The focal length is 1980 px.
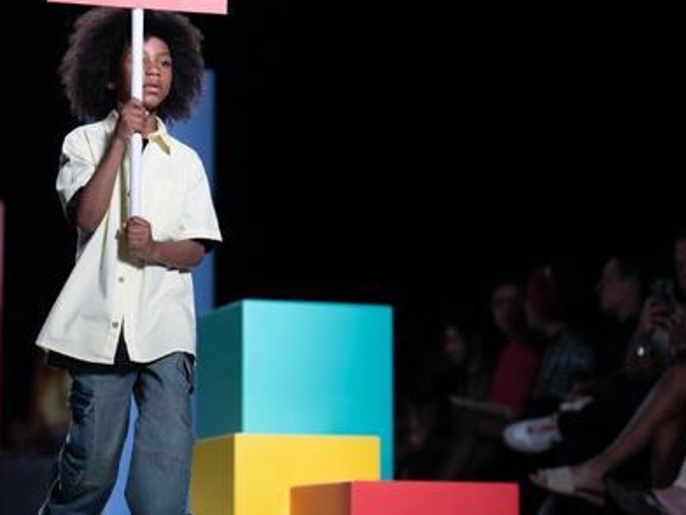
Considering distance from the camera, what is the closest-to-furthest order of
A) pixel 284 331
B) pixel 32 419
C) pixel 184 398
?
pixel 184 398 → pixel 284 331 → pixel 32 419

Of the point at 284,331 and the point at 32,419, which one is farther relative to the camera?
the point at 32,419

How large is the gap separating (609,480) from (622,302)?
108cm

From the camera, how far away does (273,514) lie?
5.32 meters

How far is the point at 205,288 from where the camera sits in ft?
23.5

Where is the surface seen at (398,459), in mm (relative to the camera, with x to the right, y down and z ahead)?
(218, 809, 8003)

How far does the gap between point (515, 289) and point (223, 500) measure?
2092mm

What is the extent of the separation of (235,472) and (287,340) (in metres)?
0.57

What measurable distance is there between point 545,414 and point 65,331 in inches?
117

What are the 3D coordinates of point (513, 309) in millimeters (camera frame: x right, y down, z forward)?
(607, 184, 7172)

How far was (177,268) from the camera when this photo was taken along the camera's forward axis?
149 inches

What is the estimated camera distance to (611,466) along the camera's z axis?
5.66 m

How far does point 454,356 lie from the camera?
301 inches

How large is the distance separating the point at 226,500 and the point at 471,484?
786 millimetres

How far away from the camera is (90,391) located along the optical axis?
12.3 ft

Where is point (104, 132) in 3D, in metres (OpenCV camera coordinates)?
(-0.47, -0.25, 3.90)

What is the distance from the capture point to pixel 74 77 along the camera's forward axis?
416cm

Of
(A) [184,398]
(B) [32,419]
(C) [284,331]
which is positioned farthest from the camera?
(B) [32,419]

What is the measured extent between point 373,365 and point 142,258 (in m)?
2.20

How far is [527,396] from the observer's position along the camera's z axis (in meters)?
6.71

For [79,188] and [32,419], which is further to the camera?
[32,419]

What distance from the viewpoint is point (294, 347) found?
226 inches
